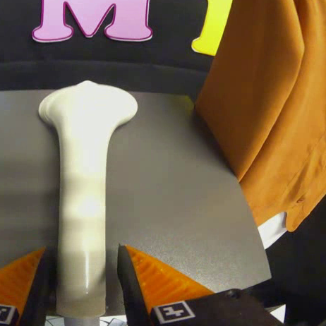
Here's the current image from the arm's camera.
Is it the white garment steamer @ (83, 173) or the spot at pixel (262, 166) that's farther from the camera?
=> The spot at pixel (262, 166).
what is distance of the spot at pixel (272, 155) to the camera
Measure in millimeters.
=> 235 mm.
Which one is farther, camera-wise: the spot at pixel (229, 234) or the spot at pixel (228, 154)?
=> The spot at pixel (228, 154).
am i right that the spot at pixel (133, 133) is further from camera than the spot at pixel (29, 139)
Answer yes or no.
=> Yes.
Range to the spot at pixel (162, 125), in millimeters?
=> 273 mm.
